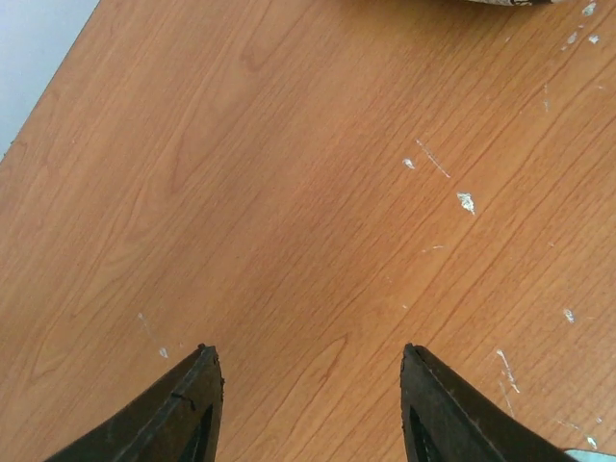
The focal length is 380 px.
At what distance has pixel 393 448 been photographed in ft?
0.636

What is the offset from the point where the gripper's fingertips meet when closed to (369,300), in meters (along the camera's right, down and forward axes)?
(0.035, 0.004, 0.116)

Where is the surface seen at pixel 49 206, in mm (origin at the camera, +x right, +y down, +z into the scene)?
(-231, -23, 337)

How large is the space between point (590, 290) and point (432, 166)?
0.095 meters

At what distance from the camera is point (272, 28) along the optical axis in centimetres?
26.7

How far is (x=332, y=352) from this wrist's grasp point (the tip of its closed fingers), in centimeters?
12.5

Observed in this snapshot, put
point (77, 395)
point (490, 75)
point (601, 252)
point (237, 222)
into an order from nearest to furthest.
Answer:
point (601, 252)
point (490, 75)
point (237, 222)
point (77, 395)

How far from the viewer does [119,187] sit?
0.305 m

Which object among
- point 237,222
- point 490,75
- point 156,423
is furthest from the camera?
point 237,222

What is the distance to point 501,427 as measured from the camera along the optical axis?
0.057 metres

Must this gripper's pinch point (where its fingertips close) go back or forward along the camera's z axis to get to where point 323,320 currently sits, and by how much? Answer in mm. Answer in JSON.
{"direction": "forward", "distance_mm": 125}

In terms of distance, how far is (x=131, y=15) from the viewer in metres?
0.332

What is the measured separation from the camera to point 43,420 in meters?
0.299

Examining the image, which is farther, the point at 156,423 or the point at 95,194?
the point at 95,194

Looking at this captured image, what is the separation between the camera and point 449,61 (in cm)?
21.4

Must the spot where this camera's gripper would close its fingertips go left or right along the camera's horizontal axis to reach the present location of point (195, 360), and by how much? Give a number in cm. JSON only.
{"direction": "left", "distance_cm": 2.5}

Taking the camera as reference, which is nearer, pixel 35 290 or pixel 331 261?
pixel 331 261

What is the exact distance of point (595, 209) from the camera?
0.576ft

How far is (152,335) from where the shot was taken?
268 mm

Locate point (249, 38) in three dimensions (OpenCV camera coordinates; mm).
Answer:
(-40, -143, 275)

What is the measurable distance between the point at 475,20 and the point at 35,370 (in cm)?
41.2

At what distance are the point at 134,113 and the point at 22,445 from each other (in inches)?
11.25

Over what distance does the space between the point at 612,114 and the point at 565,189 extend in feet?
0.135

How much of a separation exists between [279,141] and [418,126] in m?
0.089

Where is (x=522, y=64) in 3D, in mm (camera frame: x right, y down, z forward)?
(116, -89, 198)

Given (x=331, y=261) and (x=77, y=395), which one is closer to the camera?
(x=331, y=261)

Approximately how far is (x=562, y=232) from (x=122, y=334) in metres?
0.289
